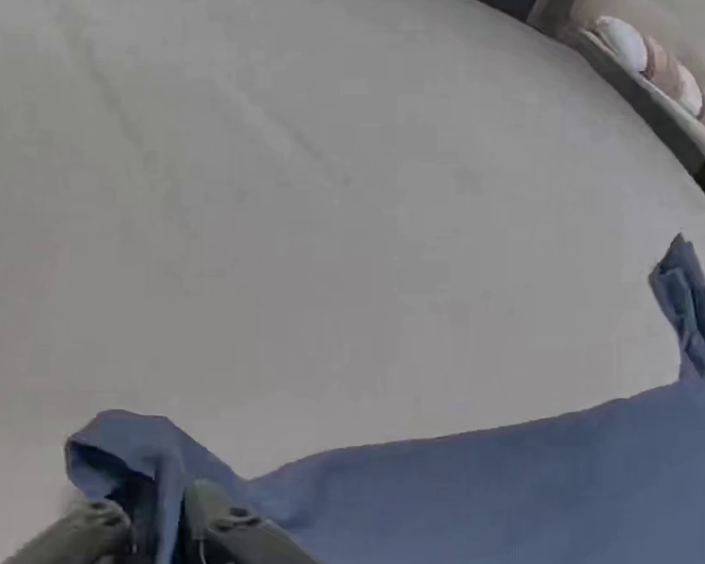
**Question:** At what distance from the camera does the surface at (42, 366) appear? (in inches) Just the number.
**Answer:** 5.7

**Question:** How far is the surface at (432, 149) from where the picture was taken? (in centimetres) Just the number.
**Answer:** 38.0

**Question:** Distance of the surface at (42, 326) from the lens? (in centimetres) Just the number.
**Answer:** 15.5

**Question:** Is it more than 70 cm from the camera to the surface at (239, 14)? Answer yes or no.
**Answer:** no

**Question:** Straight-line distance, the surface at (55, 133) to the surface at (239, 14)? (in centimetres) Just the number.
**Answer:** 29.1

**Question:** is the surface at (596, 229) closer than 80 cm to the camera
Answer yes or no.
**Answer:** yes

